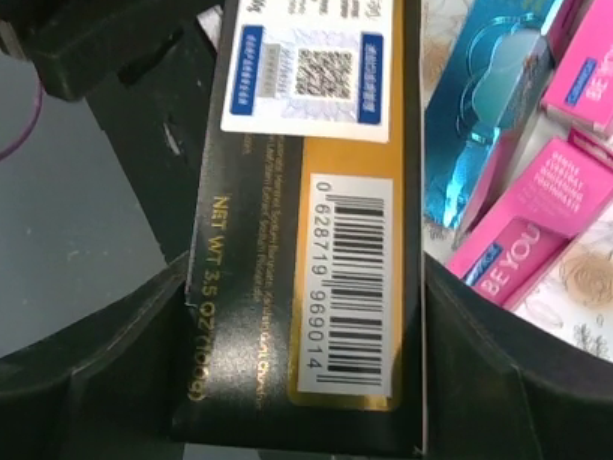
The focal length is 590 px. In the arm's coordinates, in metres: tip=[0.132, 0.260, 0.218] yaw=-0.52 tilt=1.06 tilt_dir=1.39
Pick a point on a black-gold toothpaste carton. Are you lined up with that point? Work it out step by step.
Black-gold toothpaste carton: at (302, 357)
Where the gripper would land if lowered straight down: (305, 260)
Offset right in the picture ≈ 0.020 m
Offset up in the picture ≈ -0.016 m
Picture right, in the arm's axes = (cos(yaw), sin(yaw)) = (cos(-0.52), sin(-0.52)) = (0.868, -0.497)
Picture up, in the arm's axes = (-sin(yaw), cos(yaw)) = (0.497, 0.868)
Move = offset right · picture right + offset up · picture up = 0.020 · (0.868, -0.497) + (-0.016) · (0.497, 0.868) = (0.009, -0.024) m
Goal = tip + move = (0.132, 0.260) + (0.009, -0.024) = (0.141, 0.236) m
Distance to move = √(0.009² + (-0.024)²) = 0.026 m
Lined up (within 0.02 m)? 0.026 ≥ 0.02, so no
